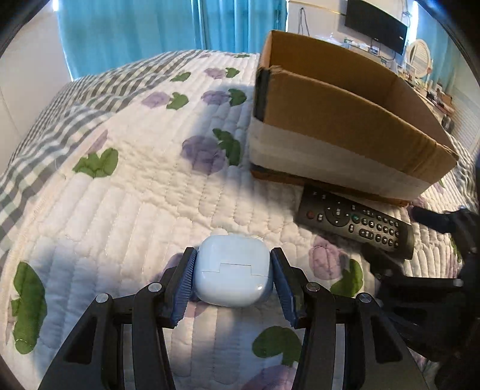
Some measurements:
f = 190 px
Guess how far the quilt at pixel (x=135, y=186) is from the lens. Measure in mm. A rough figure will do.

Depth: 132mm.

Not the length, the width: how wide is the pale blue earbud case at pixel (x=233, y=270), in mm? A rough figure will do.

It measures about 45mm.

